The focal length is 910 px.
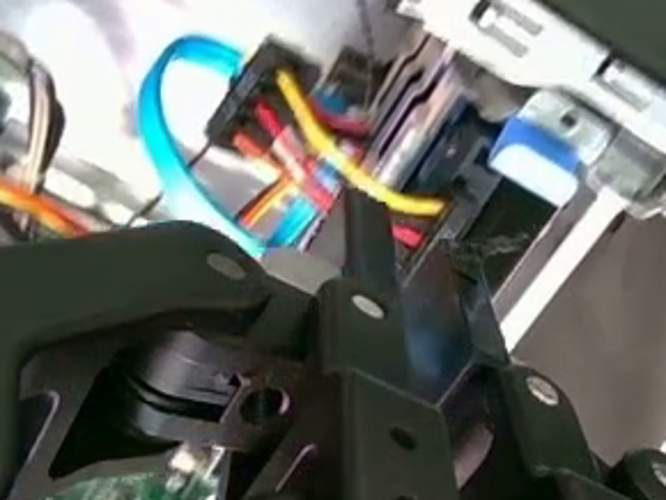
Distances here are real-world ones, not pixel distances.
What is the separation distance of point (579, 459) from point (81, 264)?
64mm

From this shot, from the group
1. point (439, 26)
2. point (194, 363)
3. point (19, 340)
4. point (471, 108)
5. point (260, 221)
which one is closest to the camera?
point (19, 340)

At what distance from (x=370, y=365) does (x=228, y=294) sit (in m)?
0.019

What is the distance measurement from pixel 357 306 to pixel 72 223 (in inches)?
6.39

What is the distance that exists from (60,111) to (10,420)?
0.227 meters

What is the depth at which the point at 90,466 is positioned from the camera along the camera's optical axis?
0.110 meters

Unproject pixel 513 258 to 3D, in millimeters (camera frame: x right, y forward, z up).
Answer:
(37, 189, -2)

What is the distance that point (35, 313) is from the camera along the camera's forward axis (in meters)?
0.089

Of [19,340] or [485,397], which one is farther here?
[485,397]

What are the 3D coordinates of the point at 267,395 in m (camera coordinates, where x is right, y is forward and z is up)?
(-0.008, 0.113, -0.018)

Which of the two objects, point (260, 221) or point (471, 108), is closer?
point (471, 108)

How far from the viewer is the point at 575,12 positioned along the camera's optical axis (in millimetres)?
152

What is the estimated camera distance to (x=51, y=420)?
0.097m

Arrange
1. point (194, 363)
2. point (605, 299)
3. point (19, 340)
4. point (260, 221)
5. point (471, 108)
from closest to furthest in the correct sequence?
point (19, 340)
point (194, 363)
point (471, 108)
point (260, 221)
point (605, 299)

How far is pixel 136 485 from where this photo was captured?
37.4cm

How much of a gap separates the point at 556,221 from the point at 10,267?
0.122 m

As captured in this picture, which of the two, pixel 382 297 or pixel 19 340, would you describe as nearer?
pixel 19 340

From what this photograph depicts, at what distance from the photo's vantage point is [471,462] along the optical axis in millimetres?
119

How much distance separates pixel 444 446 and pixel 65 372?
4.0cm

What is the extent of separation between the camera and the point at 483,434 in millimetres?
119

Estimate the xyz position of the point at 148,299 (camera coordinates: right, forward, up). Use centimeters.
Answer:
(-2.0, 9.9, -0.6)

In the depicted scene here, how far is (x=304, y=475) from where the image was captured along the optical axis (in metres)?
0.091

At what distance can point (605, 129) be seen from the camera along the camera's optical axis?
17.2cm
